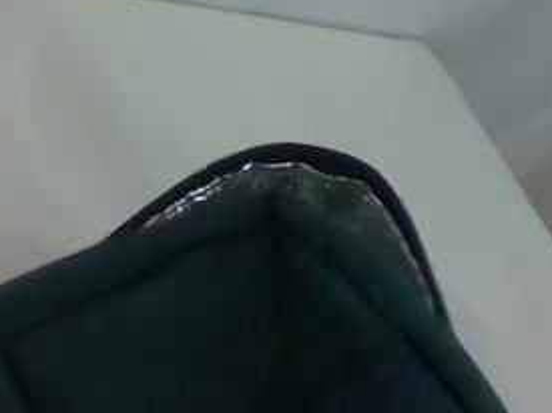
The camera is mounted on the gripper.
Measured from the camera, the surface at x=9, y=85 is 48.9 cm away.
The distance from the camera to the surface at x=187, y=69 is 60.6 cm.
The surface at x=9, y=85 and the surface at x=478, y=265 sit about 37.3 cm from each other.
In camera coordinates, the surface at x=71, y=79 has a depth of 52.5 cm.
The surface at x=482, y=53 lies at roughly 99.8 cm from the camera.
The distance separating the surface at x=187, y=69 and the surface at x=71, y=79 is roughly 9.4 cm.
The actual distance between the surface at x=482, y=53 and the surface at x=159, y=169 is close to 51.7 cm.
